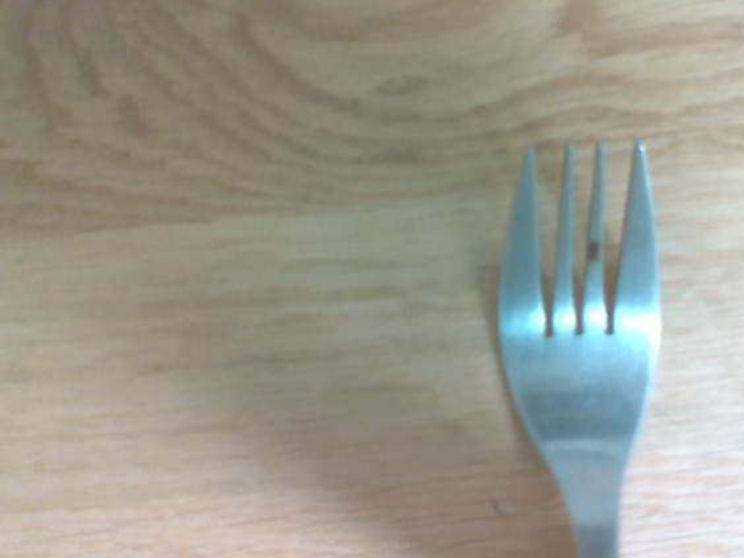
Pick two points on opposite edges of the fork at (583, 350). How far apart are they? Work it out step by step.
Physical span ≈ 2.7 cm
Endpoints: (500, 350), (657, 350)
Span in the image = 657 - 500 = 157 px
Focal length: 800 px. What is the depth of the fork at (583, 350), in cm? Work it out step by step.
Depth = focal length * physical span / span in the image = 800 * 2.7 / 157 = 13.8 cm
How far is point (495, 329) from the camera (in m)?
0.146
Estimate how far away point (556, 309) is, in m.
0.142
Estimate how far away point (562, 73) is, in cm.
14.4
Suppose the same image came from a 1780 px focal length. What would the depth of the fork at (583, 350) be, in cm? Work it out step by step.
Depth = focal length * physical span / span in the image = 1780 * 2.7 / 157 = 30.6 cm
